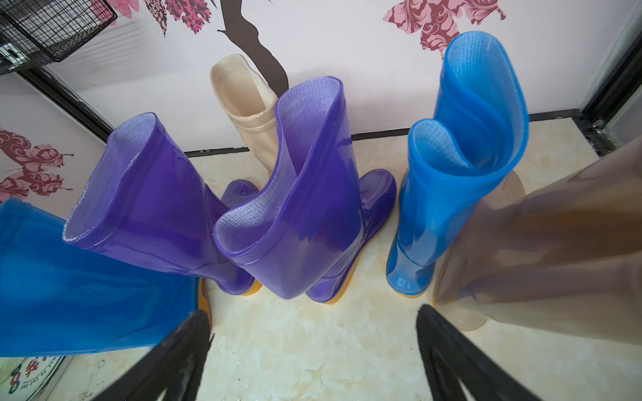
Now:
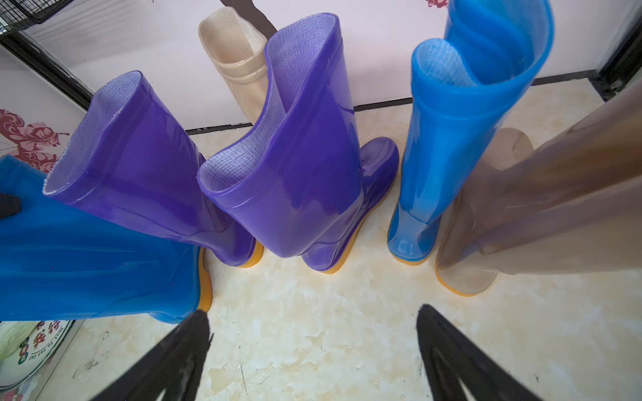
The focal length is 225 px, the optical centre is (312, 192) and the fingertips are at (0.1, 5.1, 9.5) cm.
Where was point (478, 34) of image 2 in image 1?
[466, 109]
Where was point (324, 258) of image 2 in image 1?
[324, 290]
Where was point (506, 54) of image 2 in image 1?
[490, 133]
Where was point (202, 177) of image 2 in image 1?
[218, 233]
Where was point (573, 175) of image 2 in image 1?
[559, 229]
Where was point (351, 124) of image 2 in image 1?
[351, 160]
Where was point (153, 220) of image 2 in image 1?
[161, 258]
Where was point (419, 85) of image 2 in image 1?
[415, 165]
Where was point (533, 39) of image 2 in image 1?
[513, 124]
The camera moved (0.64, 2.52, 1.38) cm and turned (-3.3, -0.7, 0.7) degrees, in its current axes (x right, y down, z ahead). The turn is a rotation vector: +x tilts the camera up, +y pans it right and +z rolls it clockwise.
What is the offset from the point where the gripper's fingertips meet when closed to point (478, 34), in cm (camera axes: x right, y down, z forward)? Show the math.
Match in image 1: (466, 109)
Lens distortion: small
Without the rotation = (466, 109) rotated by (3.3, 0.7, -0.7) degrees = (473, 91)
Disparity in y = 91 − 34 = 57 px
Pixels from centre = 91 − 192 = -101 px
Depth = (focal length × move down − pixels from centre × move ahead) / disparity = (225 × 2.52 − (-101) × 1.38) / 57 = (567 − (-139.38)) / 57 = 706.38 / 57 = 12.4 cm
Right of the camera ≈ 9.2 cm
Down from the camera ≈ -8.2 cm
Offset = (right, down, depth) − fingertips = (9.2, -8.2, 12.4) − (0.1, 5.1, 9.5) = (9.1, -13.3, 2.9) cm
Between the fingers? no
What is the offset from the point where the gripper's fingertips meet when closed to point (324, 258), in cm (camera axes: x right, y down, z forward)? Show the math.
Match in image 1: (324, 290)
Lens distortion: small, but non-square pixels can throw off triangulation
Estimated depth ≈ 29.4 cm
Right of the camera ≈ 1.5 cm
Down from the camera ≈ 8.0 cm
Offset = (right, down, depth) − fingertips = (1.5, 8.0, 29.4) − (0.1, 5.1, 9.5) = (1.4, 2.9, 19.9) cm
Between the fingers? no
